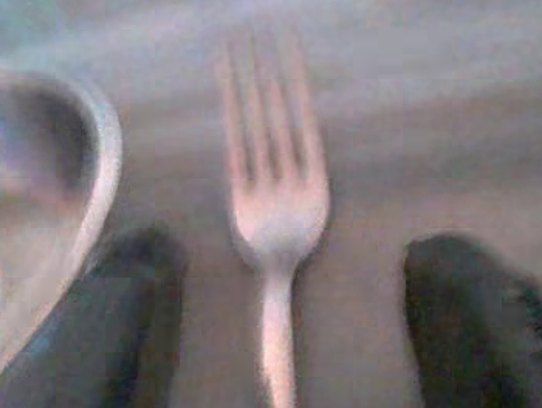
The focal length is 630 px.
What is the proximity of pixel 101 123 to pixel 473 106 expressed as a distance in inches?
3.38

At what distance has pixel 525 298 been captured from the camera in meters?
0.08

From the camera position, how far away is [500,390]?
0.07 metres

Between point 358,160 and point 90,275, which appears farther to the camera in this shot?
point 358,160

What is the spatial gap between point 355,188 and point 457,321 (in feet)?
0.18

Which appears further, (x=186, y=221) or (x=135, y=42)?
(x=135, y=42)

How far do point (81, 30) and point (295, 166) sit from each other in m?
0.17

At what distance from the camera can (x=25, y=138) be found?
0.525ft

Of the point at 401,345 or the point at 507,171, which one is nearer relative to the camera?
the point at 401,345

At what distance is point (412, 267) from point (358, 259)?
1.3cm

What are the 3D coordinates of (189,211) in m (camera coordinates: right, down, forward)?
(-0.019, 0.002, 0.143)

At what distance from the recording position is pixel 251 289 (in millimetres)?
117

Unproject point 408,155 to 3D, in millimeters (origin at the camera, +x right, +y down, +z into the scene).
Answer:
(30, -10, 140)

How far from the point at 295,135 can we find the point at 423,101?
1.28 inches

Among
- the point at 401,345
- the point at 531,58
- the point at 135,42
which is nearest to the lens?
the point at 401,345

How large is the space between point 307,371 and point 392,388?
0.55 inches

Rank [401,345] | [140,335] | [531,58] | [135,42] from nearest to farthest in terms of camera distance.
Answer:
1. [140,335]
2. [401,345]
3. [531,58]
4. [135,42]

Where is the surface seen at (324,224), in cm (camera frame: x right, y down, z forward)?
(1.1, 0.4, 12.7)

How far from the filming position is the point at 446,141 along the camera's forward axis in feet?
0.46

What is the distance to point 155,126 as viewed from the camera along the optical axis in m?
0.18

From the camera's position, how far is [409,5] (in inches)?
8.01

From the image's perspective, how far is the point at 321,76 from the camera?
178mm

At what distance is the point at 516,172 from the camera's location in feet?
0.42
